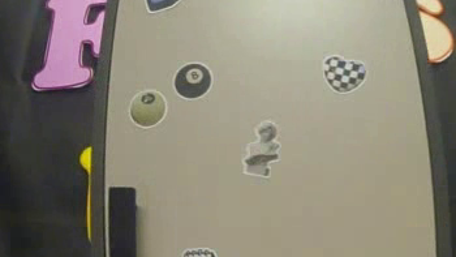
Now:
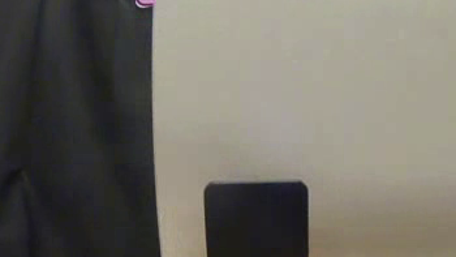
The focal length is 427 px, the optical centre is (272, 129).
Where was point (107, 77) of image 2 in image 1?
out of view
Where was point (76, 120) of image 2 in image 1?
out of view
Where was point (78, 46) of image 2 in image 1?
out of view
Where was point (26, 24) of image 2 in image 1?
out of view
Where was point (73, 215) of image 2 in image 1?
out of view
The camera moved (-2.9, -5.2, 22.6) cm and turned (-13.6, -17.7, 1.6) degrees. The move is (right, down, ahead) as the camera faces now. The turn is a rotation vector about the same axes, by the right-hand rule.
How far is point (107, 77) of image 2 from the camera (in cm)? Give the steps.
In image 1: out of view, so can't triangulate
Depth by eye: about 86.5 cm
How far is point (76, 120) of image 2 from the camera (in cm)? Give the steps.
In image 1: out of view, so can't triangulate
Depth by eye: about 87.6 cm
